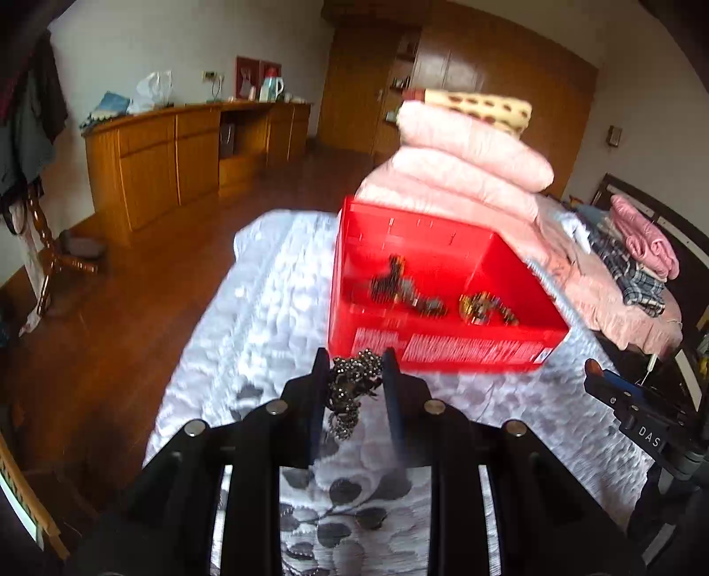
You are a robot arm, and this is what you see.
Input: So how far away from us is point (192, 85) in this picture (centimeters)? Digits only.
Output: 131.7
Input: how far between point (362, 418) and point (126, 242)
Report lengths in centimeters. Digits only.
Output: 155.6
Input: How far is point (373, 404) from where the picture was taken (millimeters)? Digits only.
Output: 205
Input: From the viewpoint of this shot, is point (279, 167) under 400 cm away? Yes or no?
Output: yes
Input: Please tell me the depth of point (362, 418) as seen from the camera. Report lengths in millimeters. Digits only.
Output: 194
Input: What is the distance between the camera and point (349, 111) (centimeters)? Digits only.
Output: 336.4
